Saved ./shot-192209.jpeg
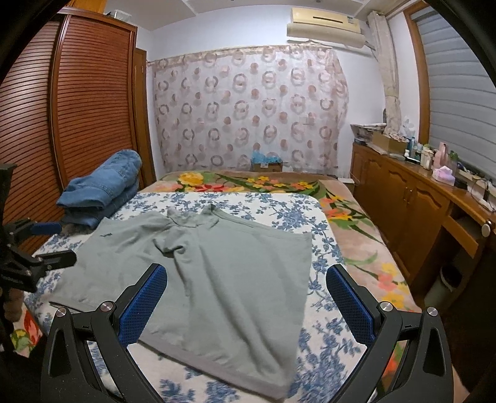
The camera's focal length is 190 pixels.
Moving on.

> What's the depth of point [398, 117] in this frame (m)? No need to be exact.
1.2 metres
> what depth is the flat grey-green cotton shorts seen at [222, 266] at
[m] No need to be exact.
0.2 metres
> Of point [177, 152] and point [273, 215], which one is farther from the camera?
point [177, 152]
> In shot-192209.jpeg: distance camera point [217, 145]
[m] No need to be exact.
2.0 metres
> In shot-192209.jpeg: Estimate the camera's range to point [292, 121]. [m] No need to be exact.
1.8 metres
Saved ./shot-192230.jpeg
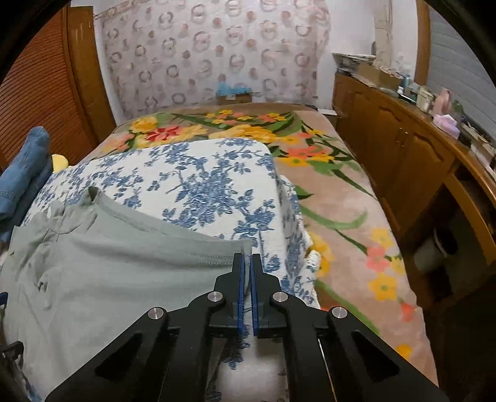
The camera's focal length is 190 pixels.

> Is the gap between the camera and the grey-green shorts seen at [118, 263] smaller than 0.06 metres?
no
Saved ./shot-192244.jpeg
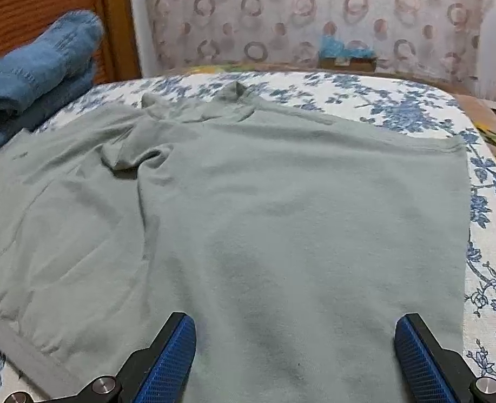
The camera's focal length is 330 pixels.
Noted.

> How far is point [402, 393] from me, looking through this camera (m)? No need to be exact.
0.1 metres
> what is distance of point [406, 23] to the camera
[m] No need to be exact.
1.6 metres
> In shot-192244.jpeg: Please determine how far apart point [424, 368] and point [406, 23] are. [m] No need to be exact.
2.0 metres
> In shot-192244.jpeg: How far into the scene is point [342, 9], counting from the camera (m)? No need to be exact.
1.7 metres
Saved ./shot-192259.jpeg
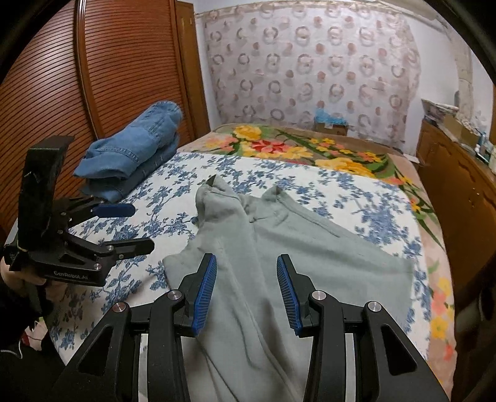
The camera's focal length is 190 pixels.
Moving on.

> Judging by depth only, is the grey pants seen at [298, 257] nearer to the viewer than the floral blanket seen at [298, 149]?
yes
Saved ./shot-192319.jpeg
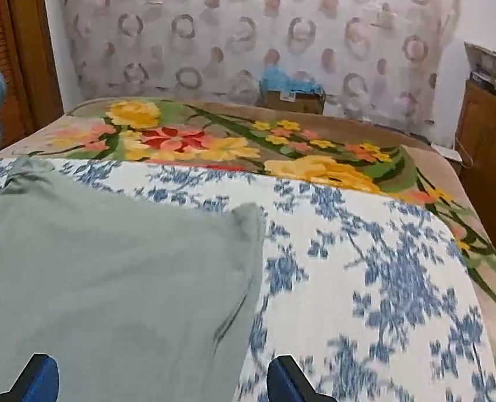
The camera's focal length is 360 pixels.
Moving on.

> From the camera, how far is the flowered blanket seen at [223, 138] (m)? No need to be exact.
1.0 metres
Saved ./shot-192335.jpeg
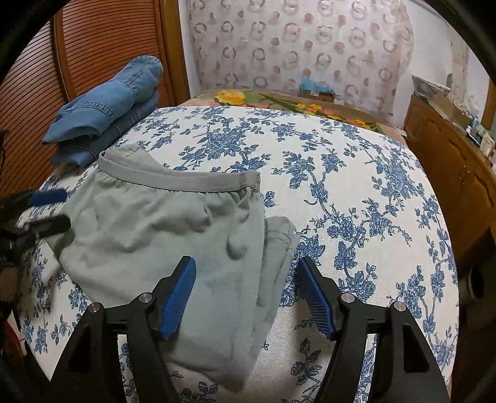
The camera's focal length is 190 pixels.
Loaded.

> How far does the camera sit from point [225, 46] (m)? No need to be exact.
1.4 metres
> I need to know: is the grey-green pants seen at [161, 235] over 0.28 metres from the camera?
no
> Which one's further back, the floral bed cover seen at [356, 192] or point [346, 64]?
point [346, 64]
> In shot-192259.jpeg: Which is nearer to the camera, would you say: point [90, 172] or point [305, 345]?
point [305, 345]
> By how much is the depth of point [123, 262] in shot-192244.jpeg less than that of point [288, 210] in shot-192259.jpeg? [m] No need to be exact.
0.1 metres
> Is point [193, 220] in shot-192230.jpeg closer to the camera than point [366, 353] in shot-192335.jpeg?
no
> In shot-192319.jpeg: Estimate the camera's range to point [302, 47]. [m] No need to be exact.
1.7 metres
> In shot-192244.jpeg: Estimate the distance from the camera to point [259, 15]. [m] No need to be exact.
1.8 metres
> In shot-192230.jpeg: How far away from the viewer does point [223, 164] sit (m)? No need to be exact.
0.2 metres
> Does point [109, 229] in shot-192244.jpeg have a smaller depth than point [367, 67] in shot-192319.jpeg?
yes
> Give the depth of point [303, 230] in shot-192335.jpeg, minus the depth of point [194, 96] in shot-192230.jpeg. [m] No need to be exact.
-1.4 metres
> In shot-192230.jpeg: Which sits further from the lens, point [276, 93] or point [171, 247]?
point [276, 93]
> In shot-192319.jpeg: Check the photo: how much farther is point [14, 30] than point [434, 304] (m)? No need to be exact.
0.9 metres
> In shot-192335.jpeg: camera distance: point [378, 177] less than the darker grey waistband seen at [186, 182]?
no
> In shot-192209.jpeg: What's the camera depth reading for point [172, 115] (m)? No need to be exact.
1.9 metres
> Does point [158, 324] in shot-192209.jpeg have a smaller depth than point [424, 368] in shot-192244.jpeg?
no
